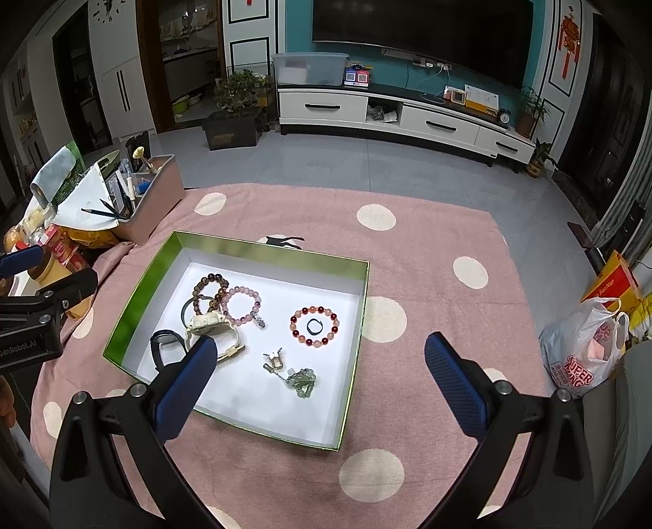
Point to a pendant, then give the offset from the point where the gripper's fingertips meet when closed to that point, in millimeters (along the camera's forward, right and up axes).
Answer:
[274,360], offset (143, -57, -75)

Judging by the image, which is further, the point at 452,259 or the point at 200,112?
the point at 200,112

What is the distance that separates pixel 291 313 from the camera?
321 millimetres

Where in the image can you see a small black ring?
(314,326)

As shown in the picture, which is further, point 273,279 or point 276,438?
point 273,279

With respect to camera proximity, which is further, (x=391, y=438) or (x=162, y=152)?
(x=162, y=152)

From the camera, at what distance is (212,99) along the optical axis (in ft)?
8.49

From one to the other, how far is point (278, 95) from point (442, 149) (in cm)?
124.3

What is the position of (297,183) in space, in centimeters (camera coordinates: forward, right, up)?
(127.7, -13.3, 42.7)

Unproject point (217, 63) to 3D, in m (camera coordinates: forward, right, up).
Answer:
(2.488, -1.501, 2.886)

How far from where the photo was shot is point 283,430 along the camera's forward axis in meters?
0.23

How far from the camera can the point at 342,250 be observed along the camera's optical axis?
39.3 centimetres

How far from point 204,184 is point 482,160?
201.0 cm

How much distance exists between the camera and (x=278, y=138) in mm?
1631

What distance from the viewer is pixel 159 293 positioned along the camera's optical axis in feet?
0.97

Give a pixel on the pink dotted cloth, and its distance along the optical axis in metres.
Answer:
(428, 252), 0.395 metres

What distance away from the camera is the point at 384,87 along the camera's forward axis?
56.85 inches

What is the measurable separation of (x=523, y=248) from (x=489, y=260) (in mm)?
1050

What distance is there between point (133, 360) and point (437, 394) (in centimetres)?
39.2

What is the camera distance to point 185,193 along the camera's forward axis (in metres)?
0.48
